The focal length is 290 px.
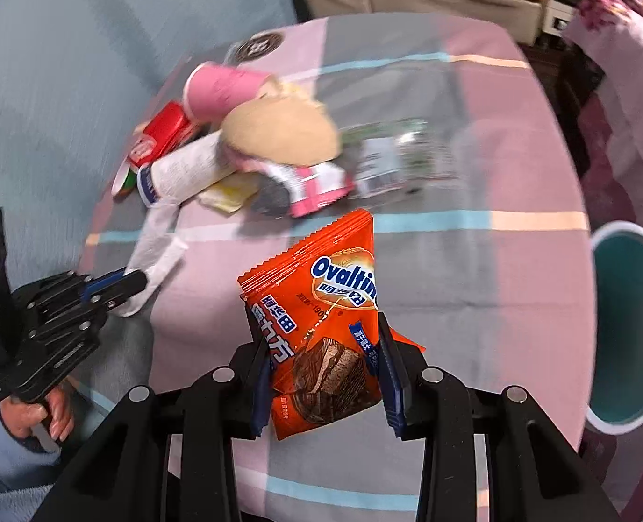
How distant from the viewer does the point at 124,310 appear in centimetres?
22.8

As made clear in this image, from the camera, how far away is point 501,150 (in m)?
0.197

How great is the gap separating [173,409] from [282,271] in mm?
65

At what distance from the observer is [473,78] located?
0.226m

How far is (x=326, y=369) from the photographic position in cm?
10.6

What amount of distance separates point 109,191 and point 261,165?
32.4 centimetres

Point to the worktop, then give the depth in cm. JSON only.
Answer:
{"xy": [496, 173], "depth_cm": 19.3}

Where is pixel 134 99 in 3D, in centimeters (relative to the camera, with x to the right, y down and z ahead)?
(-36.6, -30.7, 40.4)

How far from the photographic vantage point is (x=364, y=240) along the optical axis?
0.114 metres

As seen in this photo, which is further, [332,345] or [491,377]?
[491,377]

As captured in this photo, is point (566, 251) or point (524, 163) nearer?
point (566, 251)

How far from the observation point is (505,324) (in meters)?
0.163

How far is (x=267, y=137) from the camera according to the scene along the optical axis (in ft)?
0.581

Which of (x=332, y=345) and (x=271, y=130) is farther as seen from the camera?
(x=271, y=130)

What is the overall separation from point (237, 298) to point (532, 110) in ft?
1.086

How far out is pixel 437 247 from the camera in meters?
0.192

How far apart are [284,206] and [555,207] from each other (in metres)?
0.213

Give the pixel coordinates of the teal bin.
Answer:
[632, 322]

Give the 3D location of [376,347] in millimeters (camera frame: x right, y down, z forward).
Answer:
(21, 33, 104)

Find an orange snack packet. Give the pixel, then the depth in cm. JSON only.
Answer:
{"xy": [327, 313], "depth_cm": 10.5}
